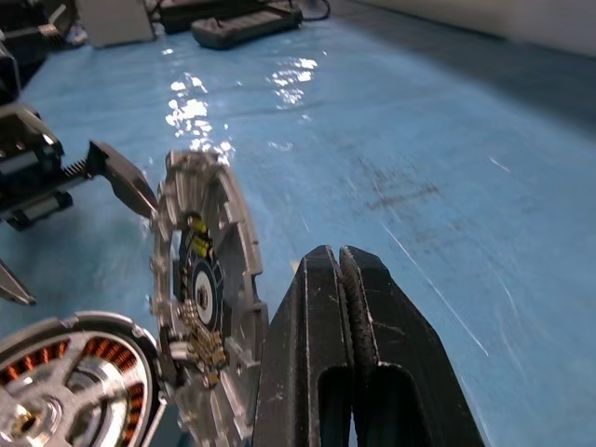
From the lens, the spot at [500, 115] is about 14 inches away.
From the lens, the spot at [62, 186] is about 9 inches away.
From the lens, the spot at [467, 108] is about 15 inches away.
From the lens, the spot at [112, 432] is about 5 inches away.
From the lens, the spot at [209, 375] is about 5 inches away.
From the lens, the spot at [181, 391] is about 5 inches away.
